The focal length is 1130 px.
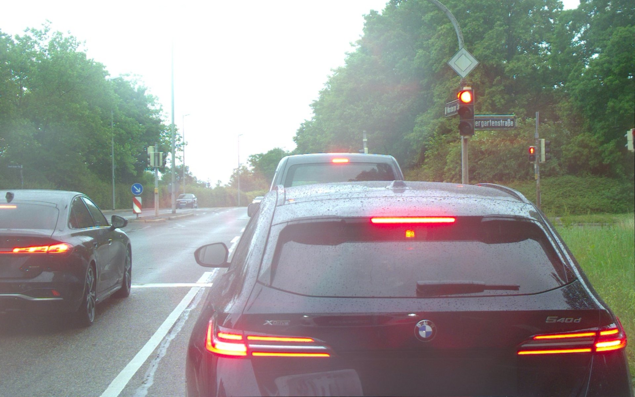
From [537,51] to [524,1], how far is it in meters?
2.85

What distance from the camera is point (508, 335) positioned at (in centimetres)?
419

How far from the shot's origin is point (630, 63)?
47.7 metres

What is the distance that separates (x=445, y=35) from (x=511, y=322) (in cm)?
6041

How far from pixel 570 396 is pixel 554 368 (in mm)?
135

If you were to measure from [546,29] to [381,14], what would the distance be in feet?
43.8

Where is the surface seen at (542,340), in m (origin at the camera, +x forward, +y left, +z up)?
(4.09, -0.82, -0.52)

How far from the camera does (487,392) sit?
414 cm

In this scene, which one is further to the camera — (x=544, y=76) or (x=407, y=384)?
(x=544, y=76)

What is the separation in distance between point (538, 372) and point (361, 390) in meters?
0.69

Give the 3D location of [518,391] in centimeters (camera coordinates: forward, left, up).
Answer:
(414, -74, -72)

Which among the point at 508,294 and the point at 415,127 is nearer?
the point at 508,294

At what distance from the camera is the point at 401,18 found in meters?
66.5

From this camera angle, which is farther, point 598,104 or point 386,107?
point 386,107

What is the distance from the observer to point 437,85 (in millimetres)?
68172

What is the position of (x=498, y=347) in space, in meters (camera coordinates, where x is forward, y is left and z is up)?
(4.17, -0.67, -0.56)

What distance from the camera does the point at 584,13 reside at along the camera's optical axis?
51540mm

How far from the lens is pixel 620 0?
52.1 metres

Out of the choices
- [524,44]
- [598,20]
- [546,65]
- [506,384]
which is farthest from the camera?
[524,44]

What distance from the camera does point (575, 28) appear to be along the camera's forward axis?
52.5 metres

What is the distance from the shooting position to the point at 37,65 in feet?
236

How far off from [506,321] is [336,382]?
2.16 ft

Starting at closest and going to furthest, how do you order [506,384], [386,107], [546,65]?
[506,384] → [546,65] → [386,107]
